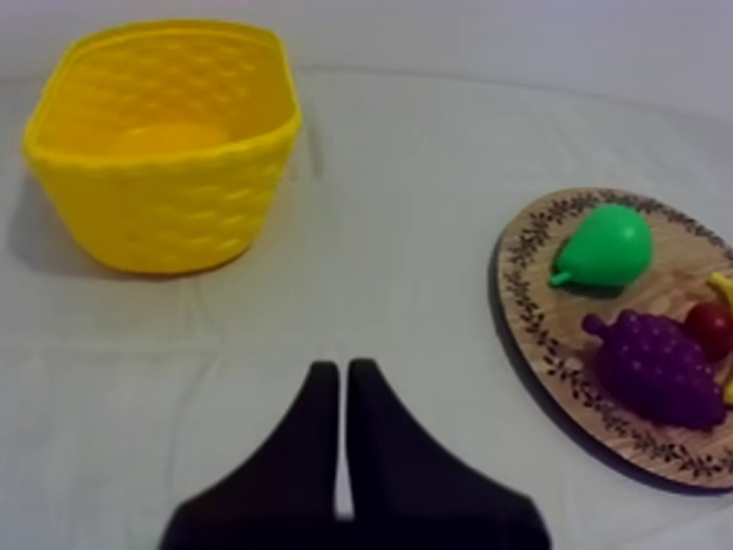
> Not the pixel distance, the real one: how far is point (326, 321) from point (5, 316)? (Unit: cm) Number only.
25
> Not the pixel distance, the real one: how far is point (626, 376) from point (201, 454)? (Unit: cm) Number only.
29
> Not the pixel distance, the real one: how far is point (590, 290) from point (413, 107)? (Unit: cm) Number only.
32
> How far away does point (316, 324) sit from the point where this was shot? (Unit: cm) Number only.
40
> What's the camera's distance to point (590, 290)? (Unit: cm) Number only.
46
> Can you tell how much farther the camera is from point (413, 107) than from point (626, 376)? (Unit: cm) Number only.
30
